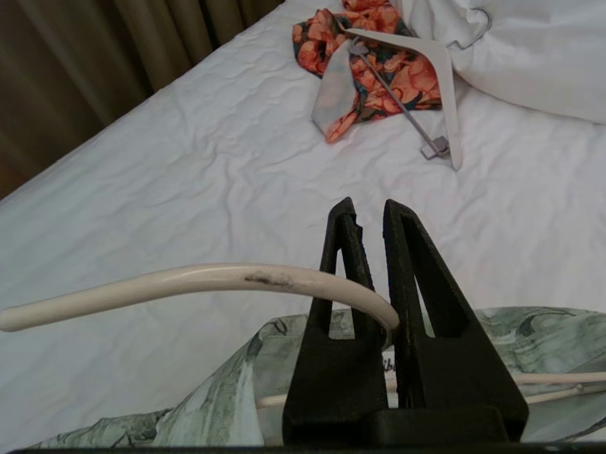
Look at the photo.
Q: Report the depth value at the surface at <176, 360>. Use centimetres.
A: Roughly 57 cm.
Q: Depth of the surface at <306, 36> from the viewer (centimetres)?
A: That's 90 cm.
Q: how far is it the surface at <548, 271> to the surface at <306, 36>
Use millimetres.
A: Roughly 689 mm.
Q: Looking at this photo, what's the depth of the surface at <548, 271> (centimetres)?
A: 56 cm or so.
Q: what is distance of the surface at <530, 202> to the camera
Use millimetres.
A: Roughly 627 mm.
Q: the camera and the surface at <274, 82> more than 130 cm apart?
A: nope
